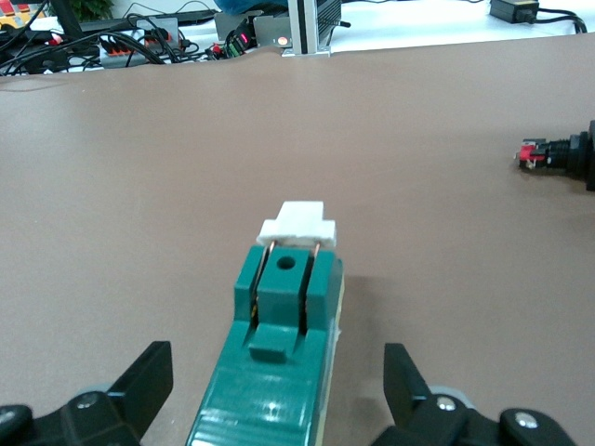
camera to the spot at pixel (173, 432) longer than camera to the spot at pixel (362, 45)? No
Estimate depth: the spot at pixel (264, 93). 18.9 inches
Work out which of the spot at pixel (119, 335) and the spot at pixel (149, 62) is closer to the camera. The spot at pixel (119, 335)
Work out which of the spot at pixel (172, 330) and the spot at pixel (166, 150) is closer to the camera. The spot at pixel (172, 330)
